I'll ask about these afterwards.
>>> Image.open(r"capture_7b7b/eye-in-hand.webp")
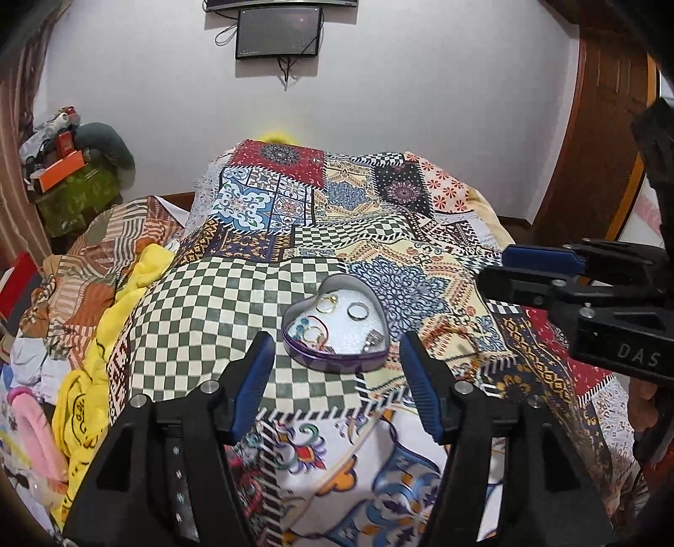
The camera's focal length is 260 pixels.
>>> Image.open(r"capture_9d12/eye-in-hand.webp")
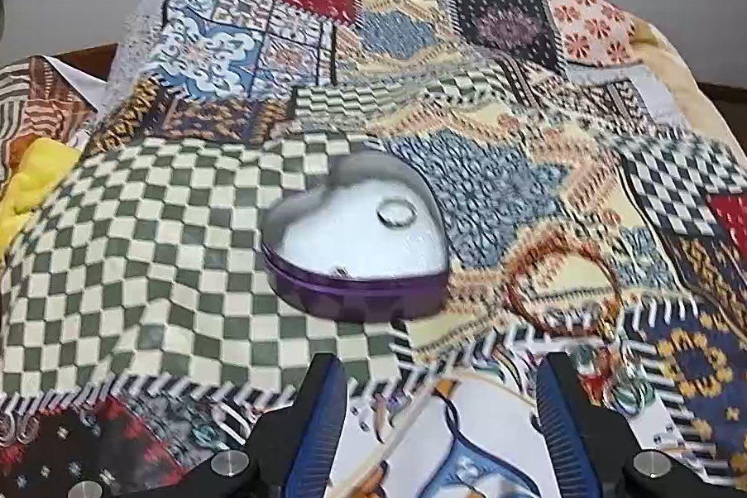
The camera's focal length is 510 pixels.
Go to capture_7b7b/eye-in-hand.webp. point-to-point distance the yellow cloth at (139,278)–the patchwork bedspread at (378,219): 44.5 centimeters.
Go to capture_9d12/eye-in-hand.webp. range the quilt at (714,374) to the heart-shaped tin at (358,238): 19.6 centimeters.
